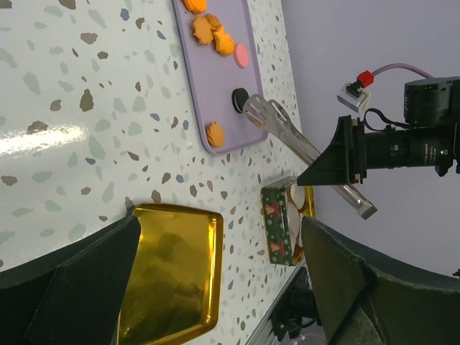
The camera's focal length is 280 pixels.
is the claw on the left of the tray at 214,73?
No.
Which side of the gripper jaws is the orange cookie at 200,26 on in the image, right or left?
Left.
